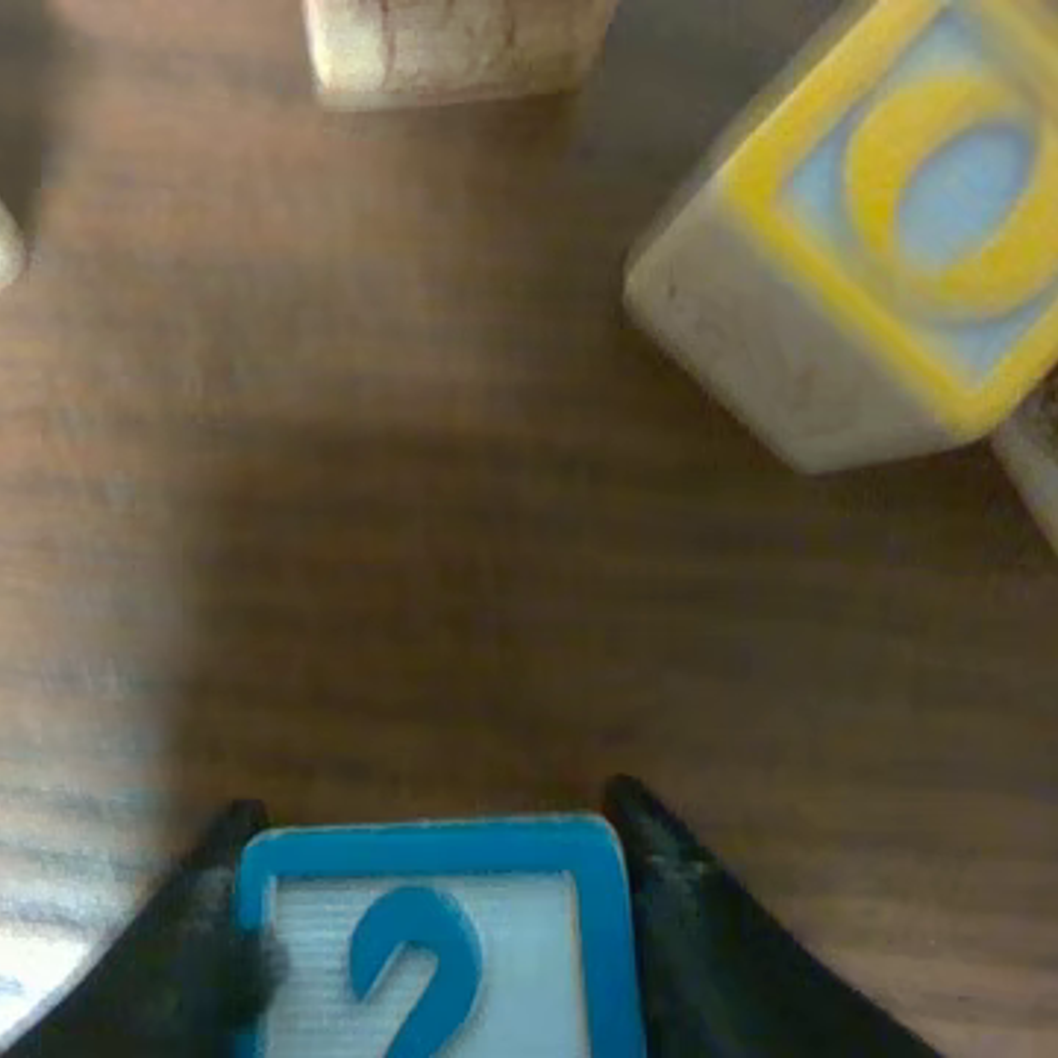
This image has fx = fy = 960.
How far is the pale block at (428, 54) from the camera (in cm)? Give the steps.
Actual size ≈ 2.9 cm
Endpoints: (312, 54), (598, 54)
Size in pixels = 598 − 312 = 286 px
Distance = focal length × actual size / size in pixels = 960 × 2.9 / 286 = 9.7 cm
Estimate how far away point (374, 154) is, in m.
0.104
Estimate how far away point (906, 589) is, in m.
0.104
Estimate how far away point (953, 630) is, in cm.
10.4
